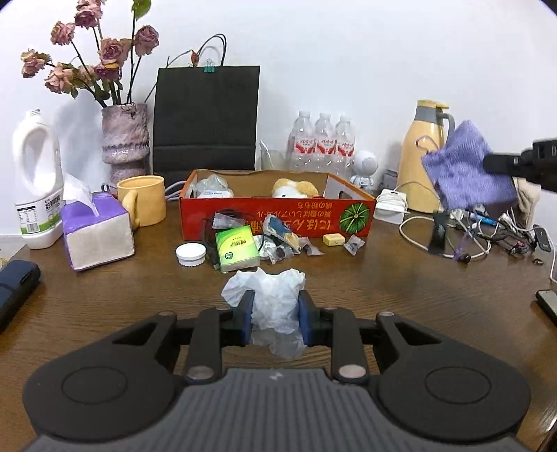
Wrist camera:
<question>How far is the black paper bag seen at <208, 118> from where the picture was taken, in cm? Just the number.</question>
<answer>54.7</answer>
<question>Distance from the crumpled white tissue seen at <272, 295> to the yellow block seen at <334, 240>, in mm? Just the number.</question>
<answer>301</answer>
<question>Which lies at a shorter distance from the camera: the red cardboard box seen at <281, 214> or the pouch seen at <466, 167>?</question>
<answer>pouch</answer>
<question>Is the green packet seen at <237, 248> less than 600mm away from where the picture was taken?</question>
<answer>Yes</answer>
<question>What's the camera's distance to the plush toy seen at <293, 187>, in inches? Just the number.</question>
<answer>21.3</answer>
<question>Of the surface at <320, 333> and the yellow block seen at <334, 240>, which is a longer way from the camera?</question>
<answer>yellow block seen at <334, 240></answer>
